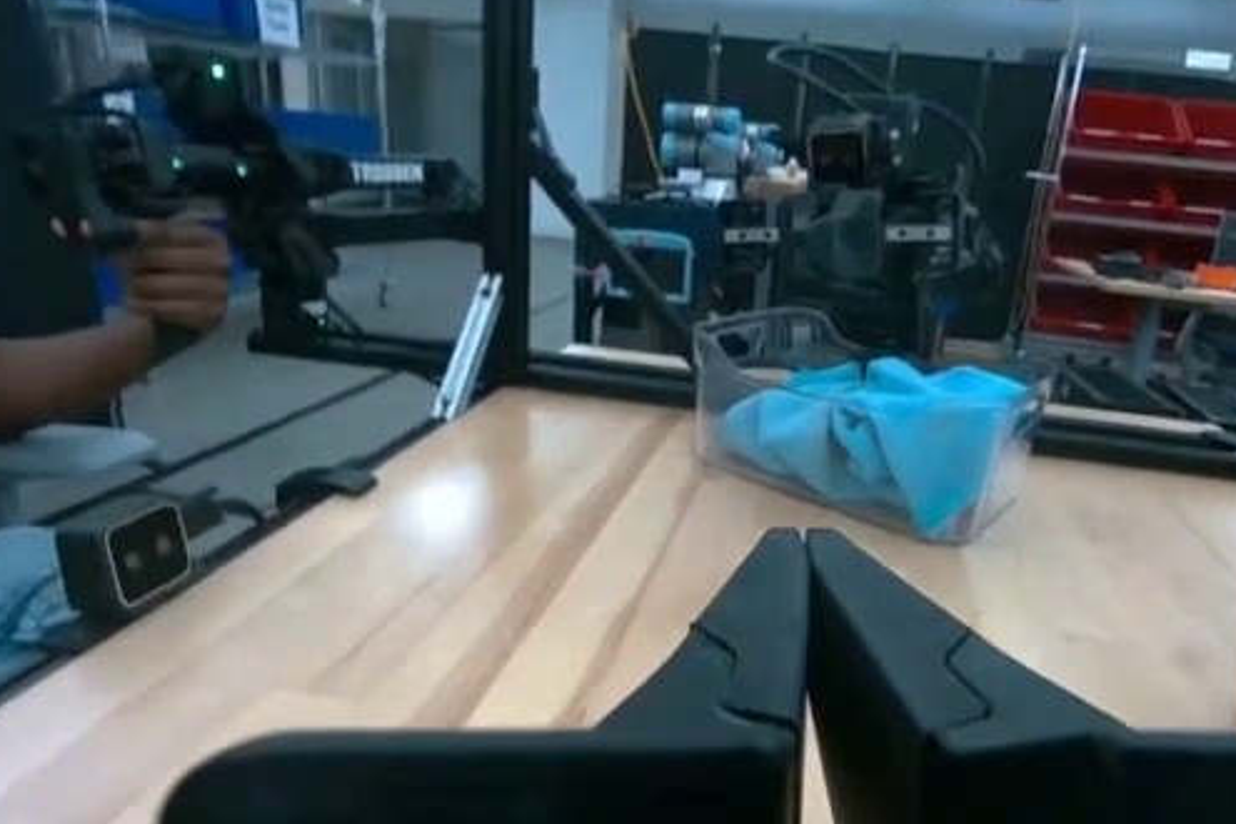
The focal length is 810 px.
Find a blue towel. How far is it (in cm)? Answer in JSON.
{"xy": [880, 433], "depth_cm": 54.0}
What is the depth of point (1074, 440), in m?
0.729
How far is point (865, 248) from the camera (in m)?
0.580
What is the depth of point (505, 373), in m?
0.773
